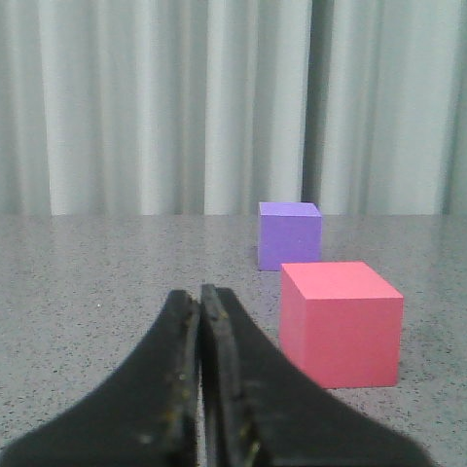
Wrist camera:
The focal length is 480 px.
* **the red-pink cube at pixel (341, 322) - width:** 82 mm.
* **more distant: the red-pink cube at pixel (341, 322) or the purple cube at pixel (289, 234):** The purple cube.
